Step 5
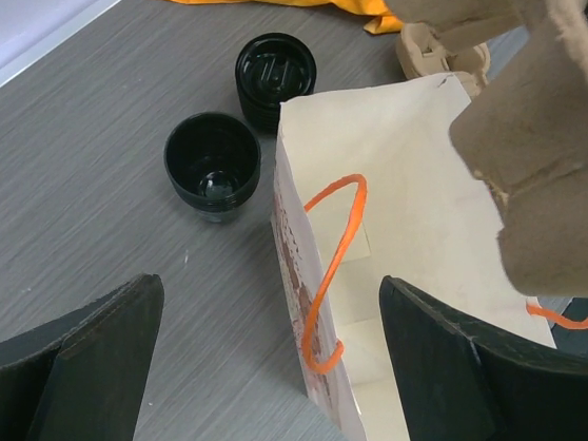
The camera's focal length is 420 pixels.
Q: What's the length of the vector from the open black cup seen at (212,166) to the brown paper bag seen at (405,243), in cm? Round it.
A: ~22 cm
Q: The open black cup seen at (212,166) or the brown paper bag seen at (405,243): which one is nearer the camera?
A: The brown paper bag
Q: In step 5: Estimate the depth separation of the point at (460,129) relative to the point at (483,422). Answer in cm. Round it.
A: ~6 cm
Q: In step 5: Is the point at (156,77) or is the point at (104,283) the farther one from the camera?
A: The point at (156,77)
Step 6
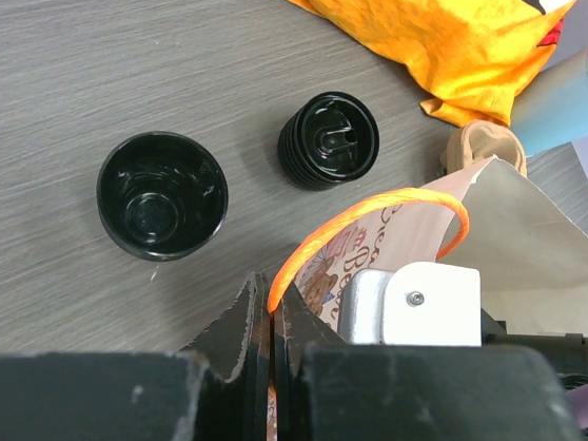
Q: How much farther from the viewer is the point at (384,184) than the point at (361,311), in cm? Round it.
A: ~38 cm
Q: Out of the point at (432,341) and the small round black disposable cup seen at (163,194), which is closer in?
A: The point at (432,341)
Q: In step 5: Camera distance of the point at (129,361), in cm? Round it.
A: ~11 cm
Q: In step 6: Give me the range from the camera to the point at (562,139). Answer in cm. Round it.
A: ~57 cm
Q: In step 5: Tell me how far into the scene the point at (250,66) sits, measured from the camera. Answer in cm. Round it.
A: ~47 cm
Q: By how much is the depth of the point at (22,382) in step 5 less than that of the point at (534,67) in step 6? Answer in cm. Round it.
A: 47 cm
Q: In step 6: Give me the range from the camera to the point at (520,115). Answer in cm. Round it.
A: ~58 cm
